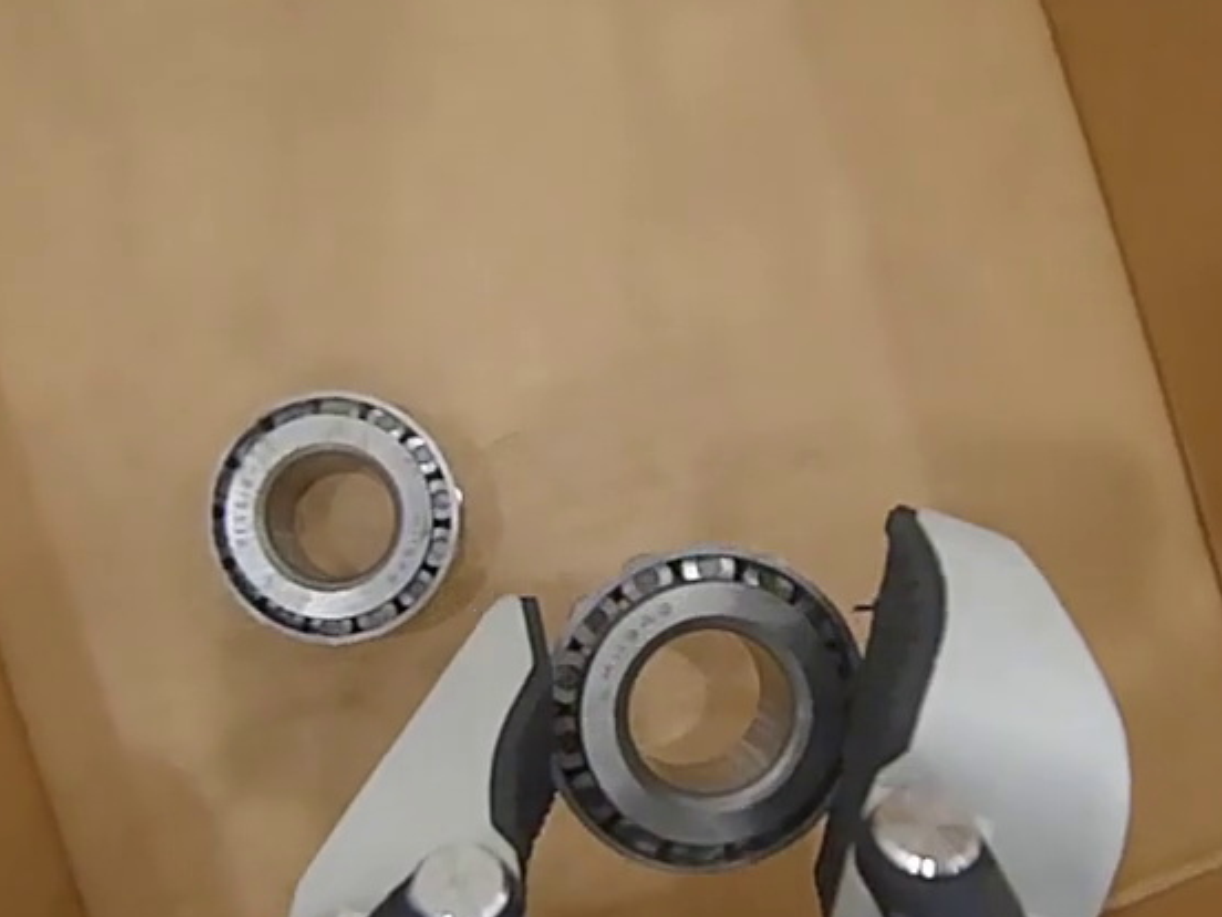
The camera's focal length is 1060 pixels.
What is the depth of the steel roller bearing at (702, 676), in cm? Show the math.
True size: about 3.7 cm
Endpoints: (669, 867), (726, 548)
Size in pixels = sqrt((726 - 669)^2 + (867 - 548)^2) = 324 px
Depth = focal length * true size / size in pixels = 1060 * 3.7 / 324 = 12.1 cm
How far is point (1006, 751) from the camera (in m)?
0.095
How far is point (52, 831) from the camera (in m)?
0.171
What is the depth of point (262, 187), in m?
0.170
